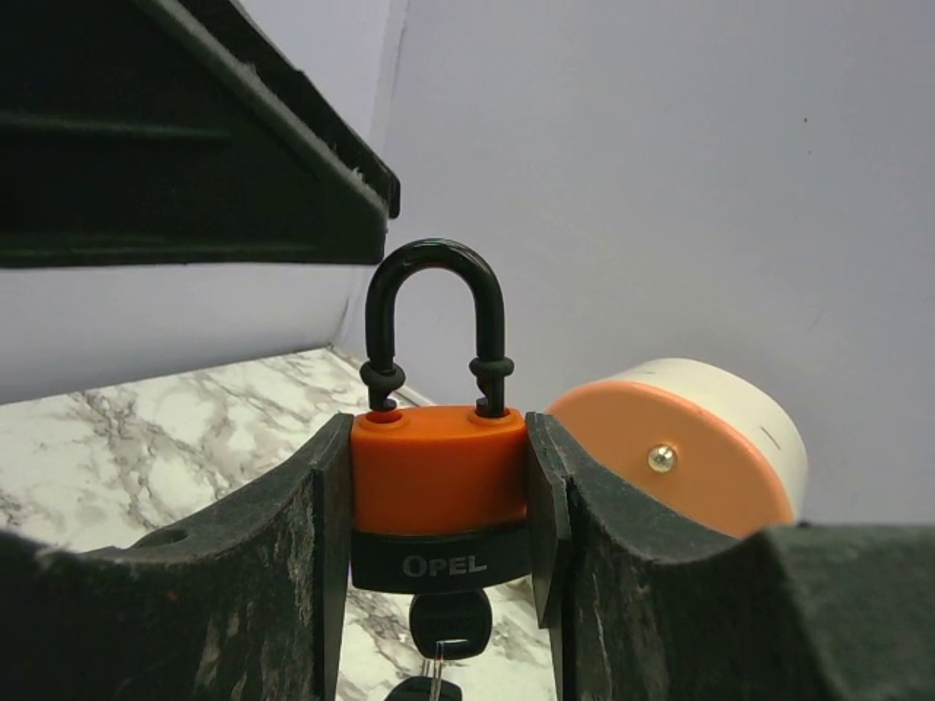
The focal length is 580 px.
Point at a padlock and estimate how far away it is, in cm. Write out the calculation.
Position in the image: (440, 492)
Endpoints: (437, 240), (441, 592)
Apparent span = sqrt((441 - 437)**2 + (592 - 240)**2) = 352 px
Actual span ~ 8.1 cm
Distance from the camera = focal length * actual span / apparent span = 580 * 8.1 / 352 = 13.3 cm
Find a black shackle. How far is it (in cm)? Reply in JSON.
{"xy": [491, 365], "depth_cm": 13.3}
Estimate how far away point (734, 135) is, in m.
0.586
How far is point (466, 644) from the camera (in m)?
0.149
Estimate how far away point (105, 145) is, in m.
0.100
